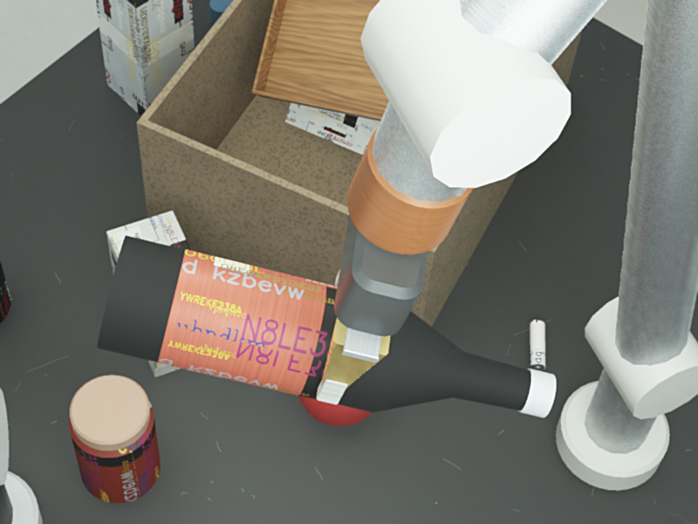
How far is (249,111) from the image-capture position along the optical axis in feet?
4.903

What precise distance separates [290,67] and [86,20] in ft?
4.243

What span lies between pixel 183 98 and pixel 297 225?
17.5cm

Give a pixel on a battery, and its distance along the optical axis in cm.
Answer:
(537, 345), 133.1 cm

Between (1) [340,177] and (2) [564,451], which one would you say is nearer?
(2) [564,451]

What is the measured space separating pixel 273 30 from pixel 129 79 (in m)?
0.176

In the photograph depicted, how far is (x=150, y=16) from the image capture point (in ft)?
4.479

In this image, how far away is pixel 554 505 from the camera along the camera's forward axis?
4.106ft

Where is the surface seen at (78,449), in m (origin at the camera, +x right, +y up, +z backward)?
(-0.227, -0.157, -1.161)

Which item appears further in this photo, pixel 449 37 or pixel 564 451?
pixel 564 451

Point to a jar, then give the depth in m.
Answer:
(114, 438), 1.139 m

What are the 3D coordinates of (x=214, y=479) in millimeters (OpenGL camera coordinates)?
(-122, -197, -1249)

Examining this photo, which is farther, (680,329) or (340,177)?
(340,177)

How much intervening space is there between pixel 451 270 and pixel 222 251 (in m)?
0.227

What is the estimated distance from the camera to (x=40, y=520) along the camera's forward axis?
120.0cm

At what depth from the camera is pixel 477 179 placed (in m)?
0.689

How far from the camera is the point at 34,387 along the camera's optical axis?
1293 mm

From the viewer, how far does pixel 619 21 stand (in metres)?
2.644

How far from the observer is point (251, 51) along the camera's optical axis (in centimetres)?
144.0
